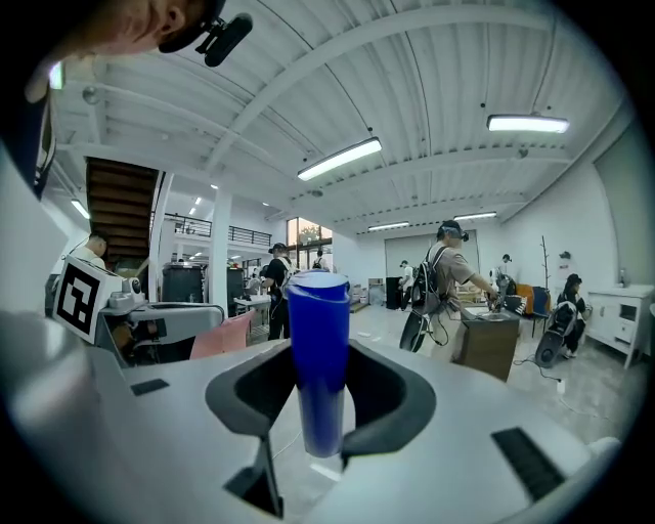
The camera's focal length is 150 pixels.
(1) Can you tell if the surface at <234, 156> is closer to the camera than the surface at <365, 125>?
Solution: no
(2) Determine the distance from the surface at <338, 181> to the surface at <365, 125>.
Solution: 1.28 m
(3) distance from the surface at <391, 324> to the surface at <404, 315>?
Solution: 0.90 m
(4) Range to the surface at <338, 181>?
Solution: 2.68 m
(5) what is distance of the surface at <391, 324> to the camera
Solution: 3.19 m
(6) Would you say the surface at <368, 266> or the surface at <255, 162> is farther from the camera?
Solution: the surface at <368, 266>
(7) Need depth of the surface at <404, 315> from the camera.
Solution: 3.79 m
